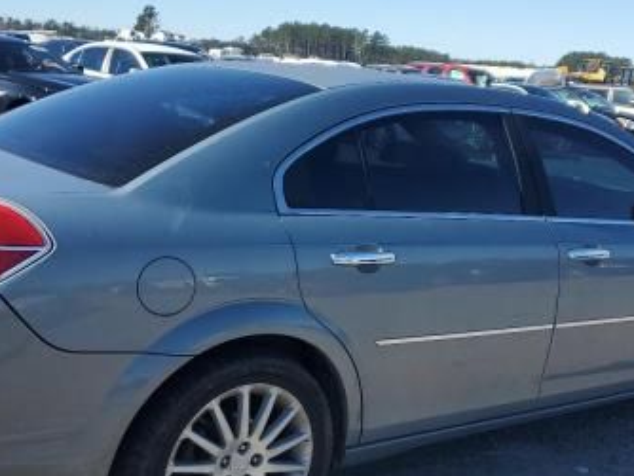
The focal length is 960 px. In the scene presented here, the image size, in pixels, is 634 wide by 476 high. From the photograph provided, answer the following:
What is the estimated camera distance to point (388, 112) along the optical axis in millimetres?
3510

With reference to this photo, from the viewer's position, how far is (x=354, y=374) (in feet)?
10.5

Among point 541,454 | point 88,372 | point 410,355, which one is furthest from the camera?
point 541,454

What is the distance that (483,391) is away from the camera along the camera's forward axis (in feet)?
12.0

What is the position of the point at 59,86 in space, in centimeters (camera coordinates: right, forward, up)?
(-312, 1182, 183)

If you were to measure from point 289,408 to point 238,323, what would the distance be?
40cm

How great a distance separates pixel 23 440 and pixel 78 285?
454 mm

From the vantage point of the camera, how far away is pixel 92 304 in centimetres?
263

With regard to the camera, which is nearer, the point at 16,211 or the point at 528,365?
the point at 16,211

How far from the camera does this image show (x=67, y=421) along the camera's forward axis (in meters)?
2.65

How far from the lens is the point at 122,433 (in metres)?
2.75

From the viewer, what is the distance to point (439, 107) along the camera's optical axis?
370 cm

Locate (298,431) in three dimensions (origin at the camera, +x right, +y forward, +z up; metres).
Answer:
(-0.06, 3.14, -0.64)

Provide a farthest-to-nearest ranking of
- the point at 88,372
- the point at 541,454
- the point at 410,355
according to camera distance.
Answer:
the point at 541,454 → the point at 410,355 → the point at 88,372

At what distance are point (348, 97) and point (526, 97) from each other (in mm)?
1037

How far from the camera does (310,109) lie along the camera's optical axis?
3.31m

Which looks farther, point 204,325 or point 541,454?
point 541,454

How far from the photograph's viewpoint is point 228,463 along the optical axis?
9.82 feet

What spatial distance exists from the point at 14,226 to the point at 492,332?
181 cm

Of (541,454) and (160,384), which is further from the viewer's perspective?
(541,454)

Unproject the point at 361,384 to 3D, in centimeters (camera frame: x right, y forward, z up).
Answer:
(15, 324, -50)

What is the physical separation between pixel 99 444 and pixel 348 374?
0.88m

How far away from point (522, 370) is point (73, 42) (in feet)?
93.2
